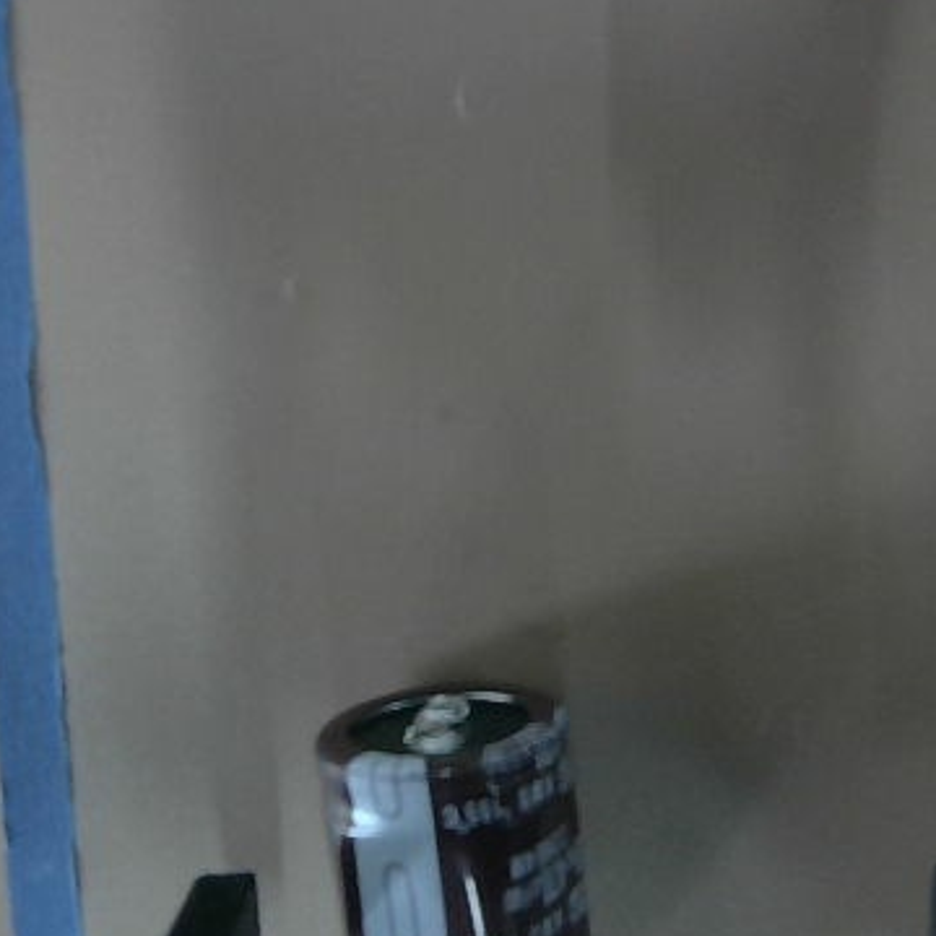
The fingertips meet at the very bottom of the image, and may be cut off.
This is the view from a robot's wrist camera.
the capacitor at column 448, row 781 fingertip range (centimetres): 4
